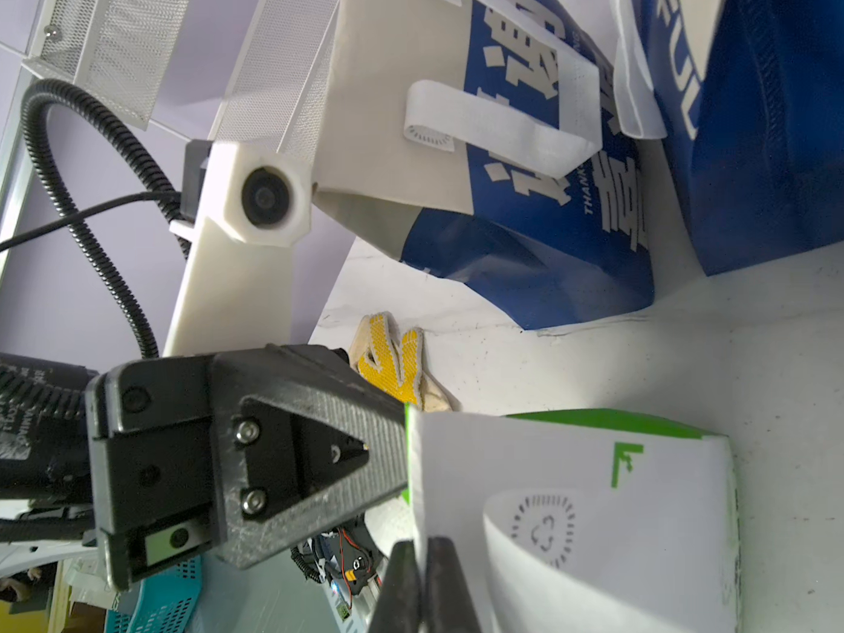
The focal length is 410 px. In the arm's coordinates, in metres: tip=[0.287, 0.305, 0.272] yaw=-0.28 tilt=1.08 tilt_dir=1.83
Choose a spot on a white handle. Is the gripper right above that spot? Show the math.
White handle: at (448, 113)
Going straight down, the gripper lands at: (693, 532)
Offset right in the image ≈ -0.022 m
Offset up in the image ≈ 0.186 m
Image right, in the arm's axes = (cos(yaw), sin(yaw)) = (cos(-0.28), sin(-0.28)) = (0.961, -0.276)
Image up, in the arm's axes = (-sin(yaw), cos(yaw)) = (0.276, 0.961)
Move = offset right × image right + offset up × image up = -0.022 × (0.961, -0.276) + 0.186 × (0.276, 0.961) = (0.030, 0.185) m
New position = tip + move = (0.287, 0.305) + (0.030, 0.185) = (0.317, 0.490) m
Length of the move = √(0.030² + 0.185²) = 0.187 m
Lined up (within 0.02 m)? 0.187 ≥ 0.02, so no
